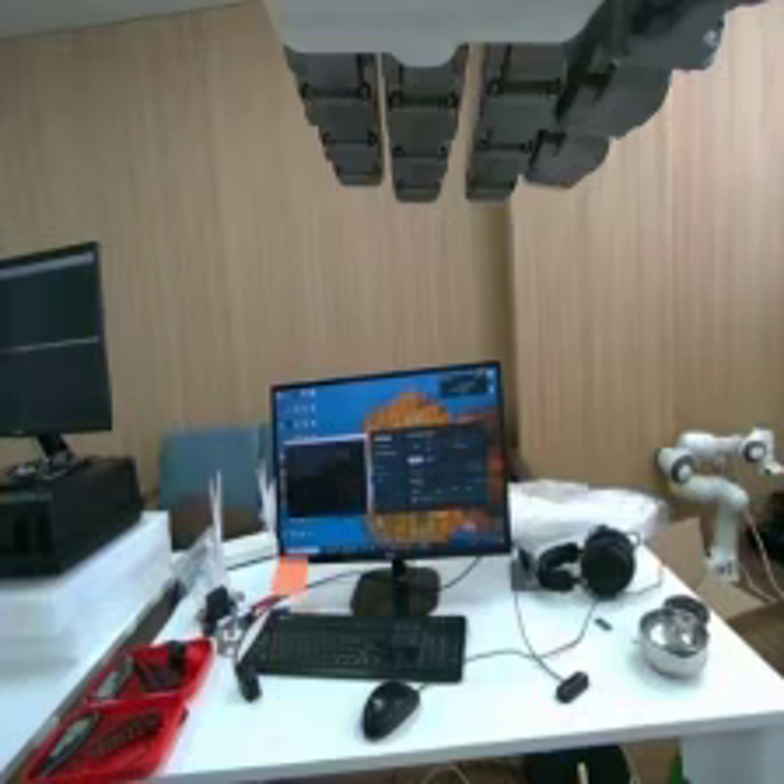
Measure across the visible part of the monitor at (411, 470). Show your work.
Actual span ≈ 53.2 cm
Opposite edges: (279, 477), (506, 465)
Apparent span = √((506 - 279)² + (477 - 465)²) = 227 px
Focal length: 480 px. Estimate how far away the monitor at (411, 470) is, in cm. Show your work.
Distance from the camera = focal length · actual span / apparent span = 480 · 53.2 / 227 = 112.5 cm
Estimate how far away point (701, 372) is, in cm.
261.1
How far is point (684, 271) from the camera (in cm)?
255.6
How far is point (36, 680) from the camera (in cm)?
99.7
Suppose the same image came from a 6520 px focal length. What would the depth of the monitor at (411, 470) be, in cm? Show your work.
Distance from the camera = focal length · actual span / apparent span = 6520 · 53.2 / 227 = 1528.0 cm
